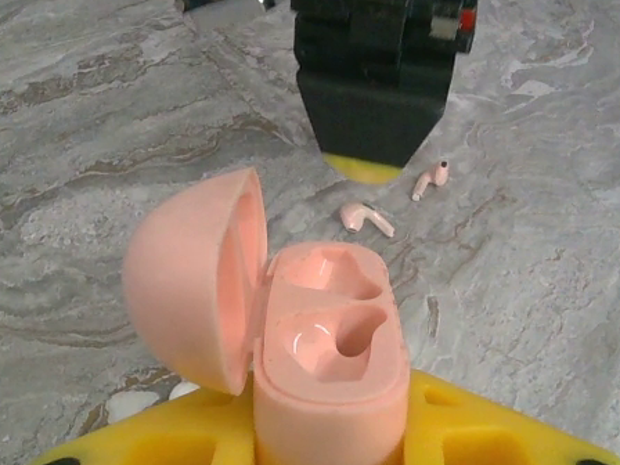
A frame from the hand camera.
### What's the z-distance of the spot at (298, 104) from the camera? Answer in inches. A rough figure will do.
I'd estimate 15 in.

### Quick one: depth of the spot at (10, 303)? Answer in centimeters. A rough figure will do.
The depth is 26 cm.

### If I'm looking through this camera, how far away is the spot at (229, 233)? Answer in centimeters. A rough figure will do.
Roughly 7 cm from the viewpoint.

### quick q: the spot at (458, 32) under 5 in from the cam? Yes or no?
No.

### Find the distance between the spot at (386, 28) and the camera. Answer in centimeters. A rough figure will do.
It's about 18 cm away.

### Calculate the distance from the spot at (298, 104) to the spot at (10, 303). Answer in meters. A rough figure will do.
I'd say 0.22 m.

